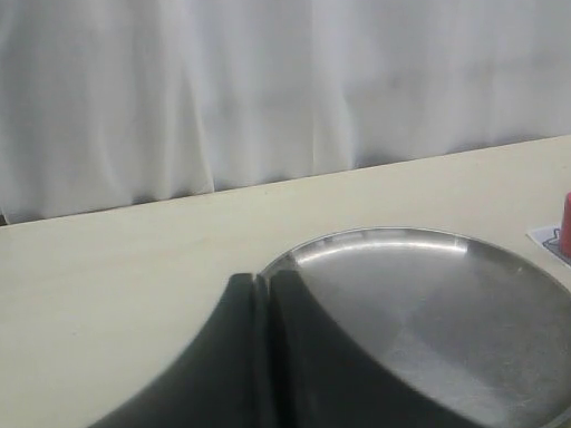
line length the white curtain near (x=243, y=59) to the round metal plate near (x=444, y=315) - 36.6 cm.
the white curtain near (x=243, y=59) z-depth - 63.3 cm.
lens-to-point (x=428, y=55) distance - 68.6 cm.
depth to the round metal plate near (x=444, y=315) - 44.3 cm.
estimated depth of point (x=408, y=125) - 73.1 cm.
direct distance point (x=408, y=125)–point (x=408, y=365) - 41.0 cm.
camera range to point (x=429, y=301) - 46.0 cm.
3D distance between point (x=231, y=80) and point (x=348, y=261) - 26.6 cm.
